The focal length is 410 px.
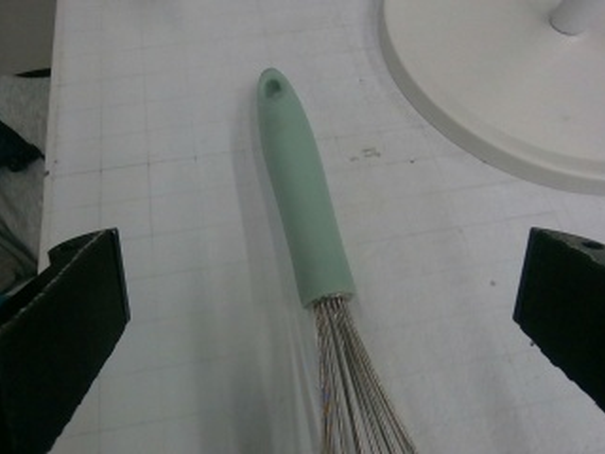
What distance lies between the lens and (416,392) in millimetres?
165

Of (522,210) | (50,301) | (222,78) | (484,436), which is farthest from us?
(222,78)

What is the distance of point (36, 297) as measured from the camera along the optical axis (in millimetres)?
60

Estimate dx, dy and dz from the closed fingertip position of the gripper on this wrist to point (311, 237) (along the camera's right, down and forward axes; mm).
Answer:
(2, -2, 50)

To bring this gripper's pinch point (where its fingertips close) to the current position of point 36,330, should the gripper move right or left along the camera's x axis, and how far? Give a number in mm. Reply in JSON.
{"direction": "left", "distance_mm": 42}

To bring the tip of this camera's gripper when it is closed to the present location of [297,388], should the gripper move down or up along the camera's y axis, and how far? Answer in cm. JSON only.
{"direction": "down", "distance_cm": 5.7}

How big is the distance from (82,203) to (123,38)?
0.355 feet

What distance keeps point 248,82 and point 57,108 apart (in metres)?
0.103

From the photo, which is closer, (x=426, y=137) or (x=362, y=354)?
(x=362, y=354)

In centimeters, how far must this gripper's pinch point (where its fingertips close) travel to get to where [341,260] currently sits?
4.9

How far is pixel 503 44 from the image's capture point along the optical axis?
0.233 m

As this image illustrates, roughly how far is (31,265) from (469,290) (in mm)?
310

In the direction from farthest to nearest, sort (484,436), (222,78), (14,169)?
(14,169)
(222,78)
(484,436)

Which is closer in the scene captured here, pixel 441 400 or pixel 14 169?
pixel 441 400

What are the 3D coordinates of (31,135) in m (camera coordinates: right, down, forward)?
(-0.222, -0.075, 0.321)

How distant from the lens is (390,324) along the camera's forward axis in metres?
0.175

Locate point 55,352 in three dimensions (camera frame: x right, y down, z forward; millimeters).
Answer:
(-40, 20, 63)

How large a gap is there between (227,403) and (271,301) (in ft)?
0.143

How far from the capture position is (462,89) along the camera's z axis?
0.713 ft

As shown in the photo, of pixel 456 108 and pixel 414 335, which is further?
pixel 456 108

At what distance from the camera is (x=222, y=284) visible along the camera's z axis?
177mm

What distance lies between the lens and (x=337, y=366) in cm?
16.2

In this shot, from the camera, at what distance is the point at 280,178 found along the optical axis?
7.00 inches

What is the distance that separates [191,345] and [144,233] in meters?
0.056

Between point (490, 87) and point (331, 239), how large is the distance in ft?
0.422

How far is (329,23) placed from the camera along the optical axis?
24.7 cm

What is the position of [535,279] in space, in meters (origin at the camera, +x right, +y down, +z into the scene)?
(0.050, 0.011, 0.092)
